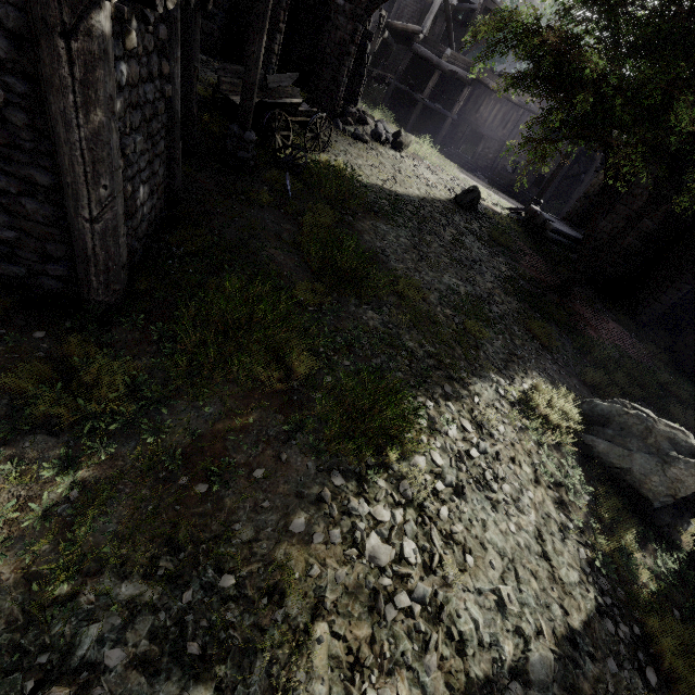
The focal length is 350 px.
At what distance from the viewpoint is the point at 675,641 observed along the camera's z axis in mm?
4113

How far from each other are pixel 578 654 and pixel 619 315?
1361cm

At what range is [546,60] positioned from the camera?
27.5 ft

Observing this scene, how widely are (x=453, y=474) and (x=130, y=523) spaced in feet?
12.2

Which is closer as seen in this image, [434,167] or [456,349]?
[456,349]

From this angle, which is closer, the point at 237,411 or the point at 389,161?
the point at 237,411

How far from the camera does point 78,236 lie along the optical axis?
13.0 feet

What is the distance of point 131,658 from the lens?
2648 mm

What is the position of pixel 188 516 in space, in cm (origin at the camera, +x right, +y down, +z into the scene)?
(-154, 163, 336)

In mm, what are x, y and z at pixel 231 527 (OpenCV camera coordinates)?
(-1107, 1720, 3326)

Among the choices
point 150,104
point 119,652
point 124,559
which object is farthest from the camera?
point 150,104

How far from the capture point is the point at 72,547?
281 centimetres

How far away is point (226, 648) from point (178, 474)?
154 centimetres

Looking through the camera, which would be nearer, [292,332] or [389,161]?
[292,332]

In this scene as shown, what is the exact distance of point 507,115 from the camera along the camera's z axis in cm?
2588

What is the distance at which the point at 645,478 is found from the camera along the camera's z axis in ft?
18.3

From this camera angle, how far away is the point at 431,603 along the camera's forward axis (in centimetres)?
352

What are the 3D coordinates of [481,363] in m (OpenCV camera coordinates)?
(2.65, 0.31, 6.87)

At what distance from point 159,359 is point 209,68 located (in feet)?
43.2

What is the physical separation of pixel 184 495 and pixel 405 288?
566cm

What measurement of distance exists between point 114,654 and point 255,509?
1.40 m

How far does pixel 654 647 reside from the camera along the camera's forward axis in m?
4.11

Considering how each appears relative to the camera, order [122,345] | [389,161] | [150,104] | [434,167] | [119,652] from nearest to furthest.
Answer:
[119,652], [122,345], [150,104], [389,161], [434,167]
